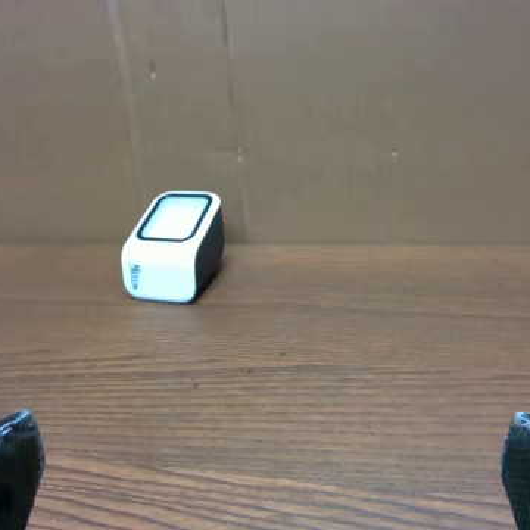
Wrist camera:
Q: How far ahead along the tool axis is the white barcode scanner from the TCP? Roughly is fine. Answer in a sentence.
A: Only counting the approach direction, the white barcode scanner is forward of the fingertip plane by 16 inches.
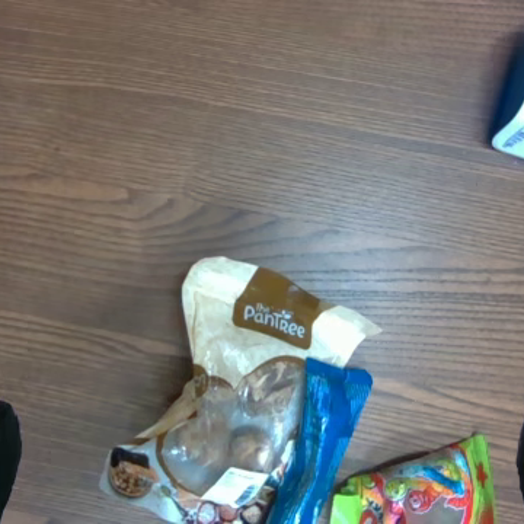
Q: How far ahead along the tool axis is the colourful green candy bag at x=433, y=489 from the TCP? Roughly is fine. Answer in a sentence.
A: Only counting the approach direction, the colourful green candy bag is forward of the fingertip plane by 7 inches.
